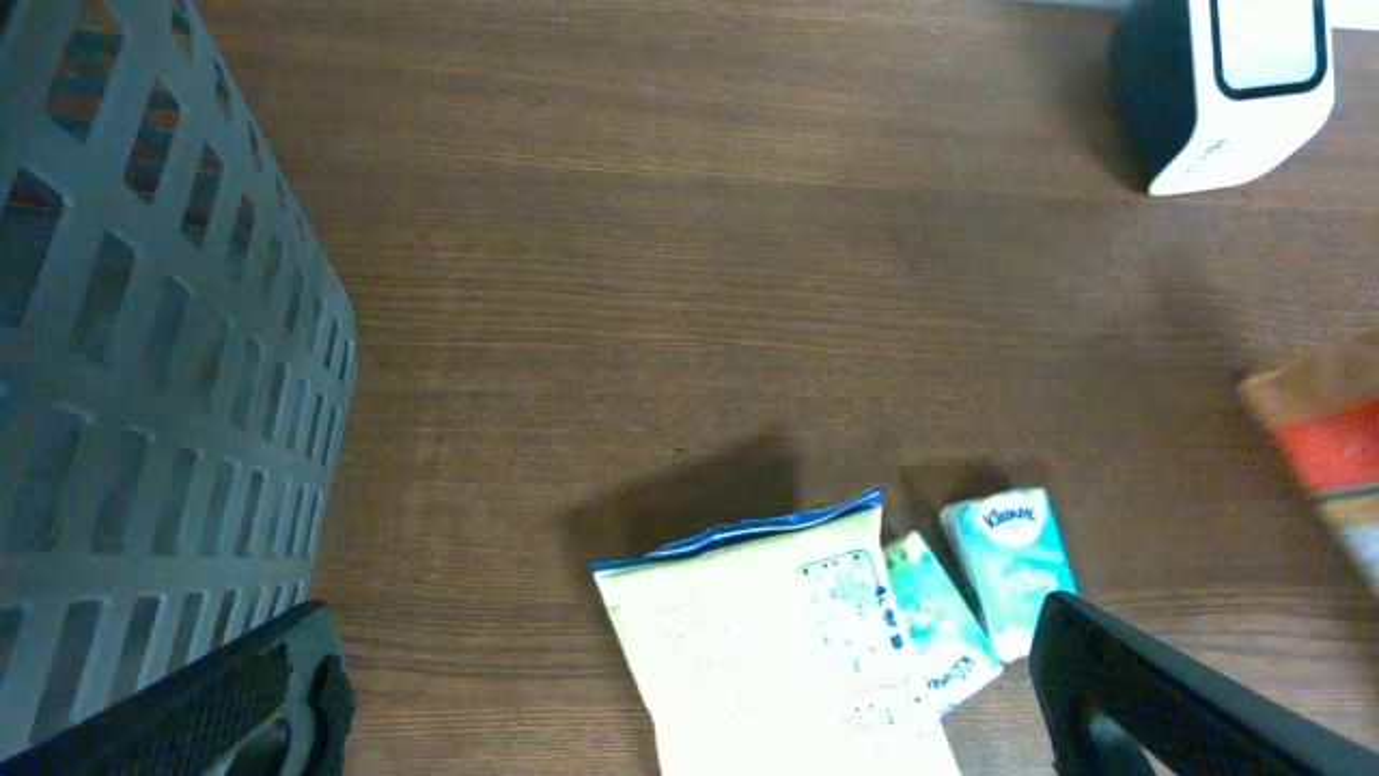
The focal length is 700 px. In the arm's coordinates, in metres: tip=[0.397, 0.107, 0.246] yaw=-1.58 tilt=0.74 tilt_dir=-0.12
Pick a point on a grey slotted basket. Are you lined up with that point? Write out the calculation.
Grey slotted basket: at (179, 365)
Spot straight below the gripper: (640, 607)
Error right in the image ≈ -0.131 m
Error up in the image ≈ 0.064 m
Image right, in the arm's axes = (cos(yaw), sin(yaw)) = (cos(-1.58), sin(-1.58)) = (-0.009, -1.000)
Image up, in the arm's axes = (-sin(yaw), cos(yaw)) = (1.000, -0.009)
Move = error right × image right + error up × image up = -0.131 × (-0.009, -1.000) + 0.064 × (1.000, -0.009) = (0.065, 0.130) m
New position = tip + move = (0.397, 0.107) + (0.065, 0.130) = (0.462, 0.237) m
Distance to move = √(0.065² + 0.130²) = 0.145 m
Lined up (within 0.02 m)? 0.145 ≥ 0.02, so no
